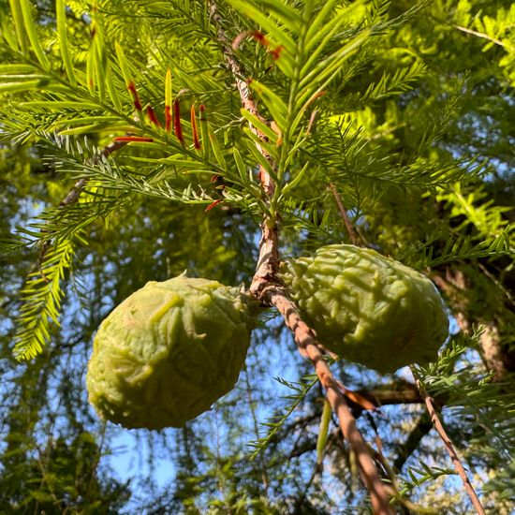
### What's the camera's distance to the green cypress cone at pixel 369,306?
12.6 centimeters from the camera.

